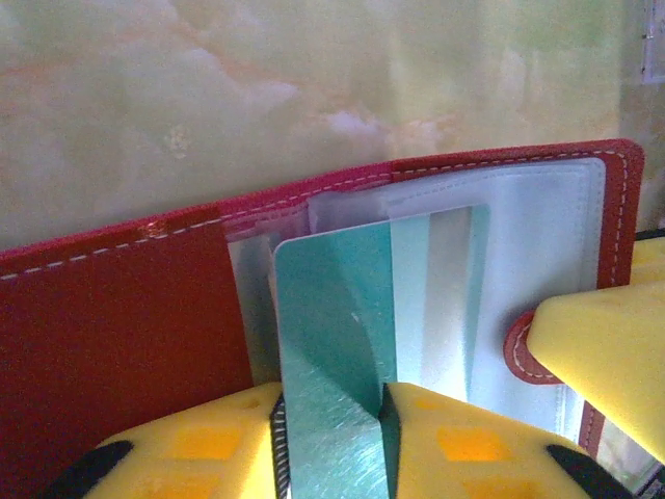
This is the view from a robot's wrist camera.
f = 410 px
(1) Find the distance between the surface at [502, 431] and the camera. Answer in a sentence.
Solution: That's 68 mm.
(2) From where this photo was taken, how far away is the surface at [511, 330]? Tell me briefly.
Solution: Maybe 107 mm.
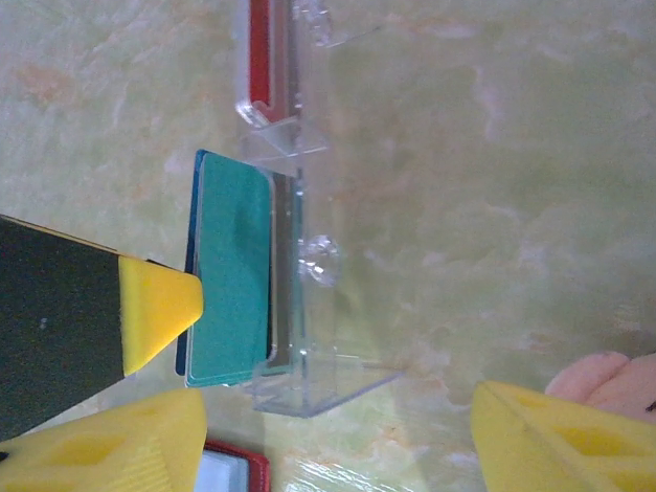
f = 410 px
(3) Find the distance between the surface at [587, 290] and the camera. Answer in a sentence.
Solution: That's 176 mm.
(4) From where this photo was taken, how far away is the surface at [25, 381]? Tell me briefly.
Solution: Maybe 102 mm.
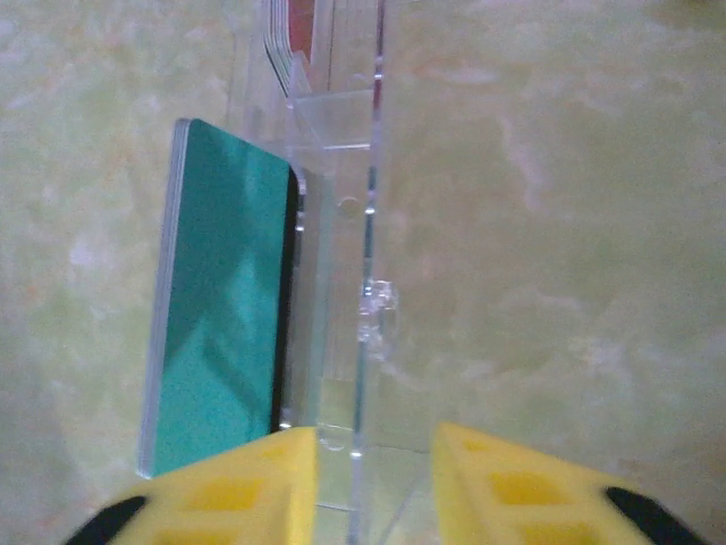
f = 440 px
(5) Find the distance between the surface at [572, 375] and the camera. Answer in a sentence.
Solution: That's 163 mm.
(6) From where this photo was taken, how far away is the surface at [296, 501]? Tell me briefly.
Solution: Maybe 72 mm.
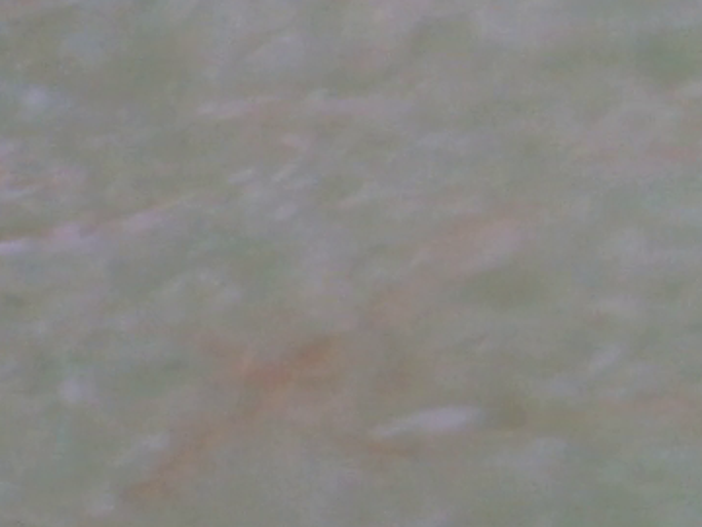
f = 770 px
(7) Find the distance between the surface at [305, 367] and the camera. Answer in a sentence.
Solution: That's 227 mm.
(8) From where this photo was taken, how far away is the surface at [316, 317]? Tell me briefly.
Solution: Maybe 236 mm.
